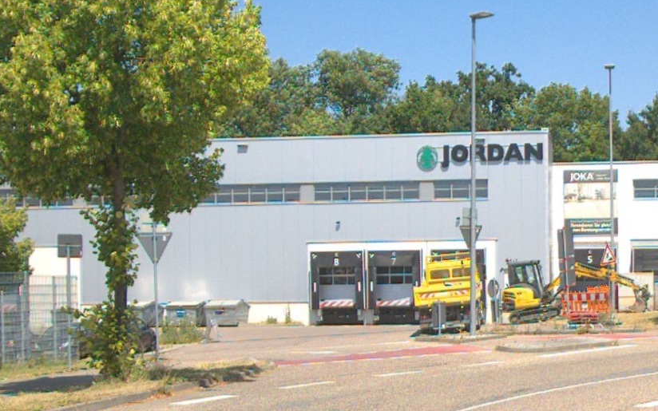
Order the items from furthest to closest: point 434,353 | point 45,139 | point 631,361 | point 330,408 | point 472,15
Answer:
point 472,15, point 434,353, point 631,361, point 45,139, point 330,408

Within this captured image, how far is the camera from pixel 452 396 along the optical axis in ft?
59.8

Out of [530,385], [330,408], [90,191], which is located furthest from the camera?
[90,191]

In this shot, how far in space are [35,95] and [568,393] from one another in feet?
27.1

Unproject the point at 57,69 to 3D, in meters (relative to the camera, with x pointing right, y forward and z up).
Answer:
(-3.62, 18.11, 1.73)

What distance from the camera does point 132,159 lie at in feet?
65.8

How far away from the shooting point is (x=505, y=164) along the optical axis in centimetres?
7932

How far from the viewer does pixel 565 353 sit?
2768 centimetres

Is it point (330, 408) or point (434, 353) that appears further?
point (434, 353)

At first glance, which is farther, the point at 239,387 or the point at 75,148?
the point at 239,387

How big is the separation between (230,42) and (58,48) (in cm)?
244

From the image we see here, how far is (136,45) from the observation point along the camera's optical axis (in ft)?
69.7

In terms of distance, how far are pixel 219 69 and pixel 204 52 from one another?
141 centimetres

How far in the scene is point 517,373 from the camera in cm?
2227

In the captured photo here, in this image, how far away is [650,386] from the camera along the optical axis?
19.4m

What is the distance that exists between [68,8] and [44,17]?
1.53 feet

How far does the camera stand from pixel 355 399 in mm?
17797

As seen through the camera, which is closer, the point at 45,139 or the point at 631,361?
the point at 45,139

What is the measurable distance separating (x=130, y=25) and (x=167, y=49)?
671 mm

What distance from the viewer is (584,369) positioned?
2291 cm

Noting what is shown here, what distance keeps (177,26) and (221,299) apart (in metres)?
62.2

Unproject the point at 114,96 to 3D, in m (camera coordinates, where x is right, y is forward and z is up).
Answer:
(-2.96, 18.60, 1.43)

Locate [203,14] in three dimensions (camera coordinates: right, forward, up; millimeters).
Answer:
(-1714, 18397, 2503)
